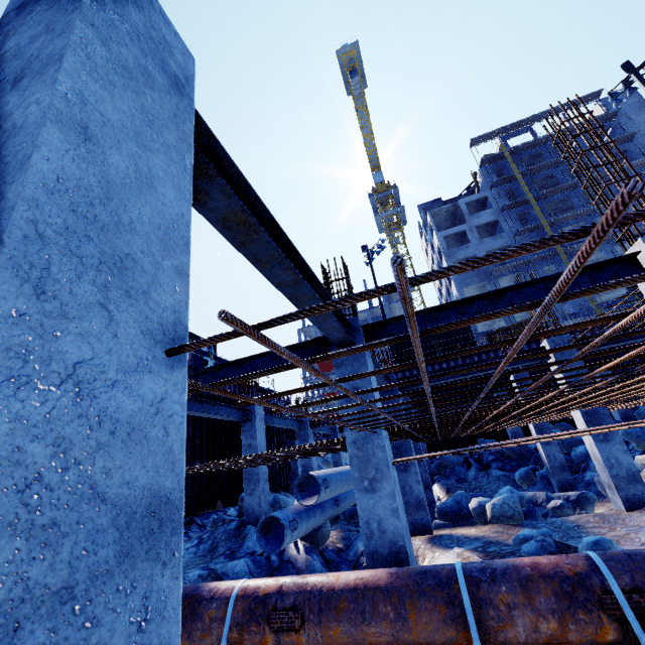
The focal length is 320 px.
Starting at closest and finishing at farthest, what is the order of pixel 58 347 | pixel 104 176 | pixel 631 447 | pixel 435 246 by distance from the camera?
pixel 58 347 → pixel 104 176 → pixel 631 447 → pixel 435 246

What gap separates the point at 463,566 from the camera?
3436 mm

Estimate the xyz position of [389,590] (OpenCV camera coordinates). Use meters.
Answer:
(0.71, 2.85, 3.43)

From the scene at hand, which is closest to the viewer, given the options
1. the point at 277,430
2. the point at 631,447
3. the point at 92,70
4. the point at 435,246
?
the point at 92,70

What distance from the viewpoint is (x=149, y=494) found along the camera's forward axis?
91cm

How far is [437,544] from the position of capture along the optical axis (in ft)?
25.3

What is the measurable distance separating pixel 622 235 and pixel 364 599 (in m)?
6.46

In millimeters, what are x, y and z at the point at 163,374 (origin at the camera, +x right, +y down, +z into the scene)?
(-531, 174, 1079)

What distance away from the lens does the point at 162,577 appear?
880mm

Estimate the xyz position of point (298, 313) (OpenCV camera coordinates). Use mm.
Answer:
(-72, -26, 986)

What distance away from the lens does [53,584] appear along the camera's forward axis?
651 mm

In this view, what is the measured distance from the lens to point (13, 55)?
1.23 metres

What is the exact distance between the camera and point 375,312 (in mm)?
70562

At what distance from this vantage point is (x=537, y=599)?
118 inches

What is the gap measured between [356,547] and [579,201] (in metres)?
46.4

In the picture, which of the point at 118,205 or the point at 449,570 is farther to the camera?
the point at 449,570

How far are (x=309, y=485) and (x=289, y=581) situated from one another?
15.1 feet

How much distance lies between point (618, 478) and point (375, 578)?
771 cm

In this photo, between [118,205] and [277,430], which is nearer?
[118,205]

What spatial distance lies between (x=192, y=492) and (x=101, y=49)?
52.5ft

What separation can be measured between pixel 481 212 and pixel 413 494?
4221 centimetres

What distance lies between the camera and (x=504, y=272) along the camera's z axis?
3650 centimetres

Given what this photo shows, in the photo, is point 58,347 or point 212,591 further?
point 212,591
